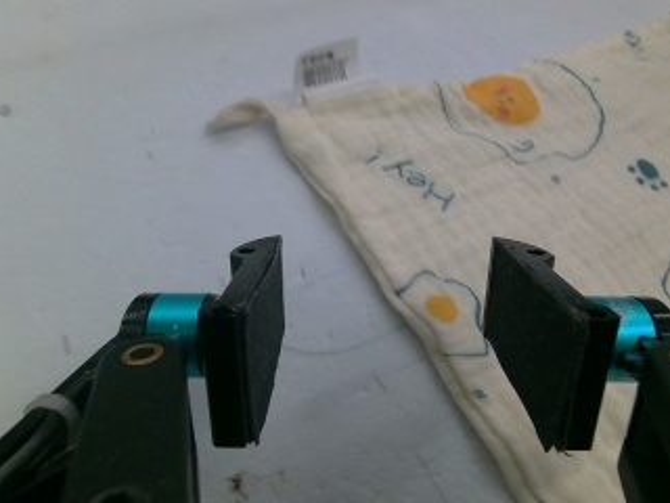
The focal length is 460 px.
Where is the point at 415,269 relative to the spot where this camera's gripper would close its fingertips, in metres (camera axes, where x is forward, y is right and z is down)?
(0.031, 0.014, -0.002)

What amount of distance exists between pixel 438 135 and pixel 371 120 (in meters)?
0.03

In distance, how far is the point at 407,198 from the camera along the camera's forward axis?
161 mm

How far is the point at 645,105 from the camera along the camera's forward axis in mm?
211

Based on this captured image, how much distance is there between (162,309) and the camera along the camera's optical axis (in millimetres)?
78

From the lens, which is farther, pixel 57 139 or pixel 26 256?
pixel 57 139

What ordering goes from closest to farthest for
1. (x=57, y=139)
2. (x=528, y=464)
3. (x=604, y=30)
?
(x=528, y=464)
(x=57, y=139)
(x=604, y=30)

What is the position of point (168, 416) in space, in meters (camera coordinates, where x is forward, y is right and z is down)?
(0.056, -0.020, 0.020)

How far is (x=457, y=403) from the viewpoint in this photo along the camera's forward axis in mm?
121

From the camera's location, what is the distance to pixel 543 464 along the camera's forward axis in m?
0.11

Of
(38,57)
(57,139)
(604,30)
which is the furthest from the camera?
(604,30)

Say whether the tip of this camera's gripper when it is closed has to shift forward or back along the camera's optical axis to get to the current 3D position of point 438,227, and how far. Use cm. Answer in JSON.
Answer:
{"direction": "forward", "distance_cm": 4.2}

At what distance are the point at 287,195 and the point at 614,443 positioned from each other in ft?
0.38

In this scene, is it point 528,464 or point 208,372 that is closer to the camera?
point 208,372

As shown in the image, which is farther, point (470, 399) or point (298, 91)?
point (298, 91)

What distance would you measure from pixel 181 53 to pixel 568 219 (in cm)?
17.2

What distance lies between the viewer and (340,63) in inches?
8.04

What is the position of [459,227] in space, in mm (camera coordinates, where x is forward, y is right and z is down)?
(156, 43, -8)

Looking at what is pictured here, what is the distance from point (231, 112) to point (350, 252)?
0.08m

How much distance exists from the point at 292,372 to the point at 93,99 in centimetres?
13.4

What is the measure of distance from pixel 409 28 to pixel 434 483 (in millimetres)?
207

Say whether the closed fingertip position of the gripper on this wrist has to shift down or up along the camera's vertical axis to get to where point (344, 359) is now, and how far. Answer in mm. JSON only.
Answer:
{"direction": "down", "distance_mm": 22}

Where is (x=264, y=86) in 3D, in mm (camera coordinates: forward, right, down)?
(190, -29, -69)

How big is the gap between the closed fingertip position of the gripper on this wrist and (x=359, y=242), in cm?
3.6

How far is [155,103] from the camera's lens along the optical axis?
0.583ft

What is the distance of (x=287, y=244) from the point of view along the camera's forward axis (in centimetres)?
14.5

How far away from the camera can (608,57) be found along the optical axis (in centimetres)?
23.2
